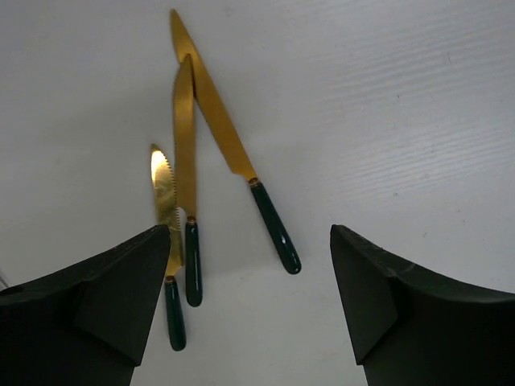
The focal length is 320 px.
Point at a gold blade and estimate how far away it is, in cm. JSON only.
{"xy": [206, 94], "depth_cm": 19.8}
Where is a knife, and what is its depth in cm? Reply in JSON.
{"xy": [213, 110], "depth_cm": 20.2}
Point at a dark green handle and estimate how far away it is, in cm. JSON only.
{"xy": [290, 260], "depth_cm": 24.4}
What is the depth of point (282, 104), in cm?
20.0
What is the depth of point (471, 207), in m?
0.229
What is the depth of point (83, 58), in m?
0.191
